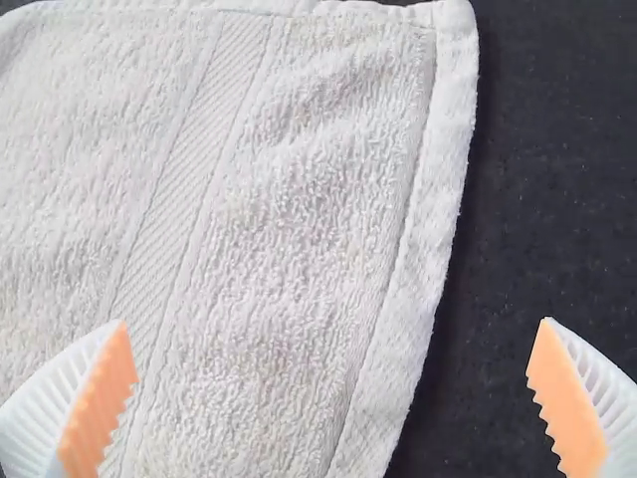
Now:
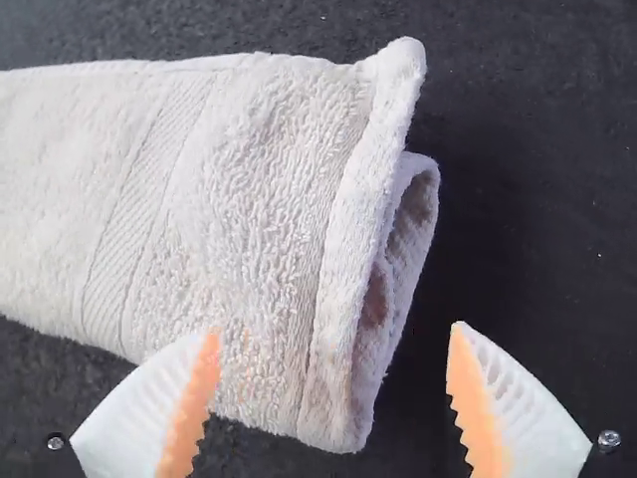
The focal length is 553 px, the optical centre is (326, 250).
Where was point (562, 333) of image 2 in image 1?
out of view
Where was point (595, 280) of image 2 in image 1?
out of view
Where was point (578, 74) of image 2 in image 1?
out of view
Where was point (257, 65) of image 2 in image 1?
moved
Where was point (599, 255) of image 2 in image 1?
out of view
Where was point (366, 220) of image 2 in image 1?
moved
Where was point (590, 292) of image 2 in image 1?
out of view
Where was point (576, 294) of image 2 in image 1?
out of view
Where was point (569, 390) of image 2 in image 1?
out of view
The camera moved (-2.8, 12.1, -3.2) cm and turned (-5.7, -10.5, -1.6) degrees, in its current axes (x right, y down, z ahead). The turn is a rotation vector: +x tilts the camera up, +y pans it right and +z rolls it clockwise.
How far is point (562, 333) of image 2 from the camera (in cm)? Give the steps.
Same point in image 1: out of view, so can't triangulate
Depth ≈ 13.3 cm
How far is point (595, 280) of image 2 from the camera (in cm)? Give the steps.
Same point in image 1: out of view, so can't triangulate
Depth ≈ 13.3 cm
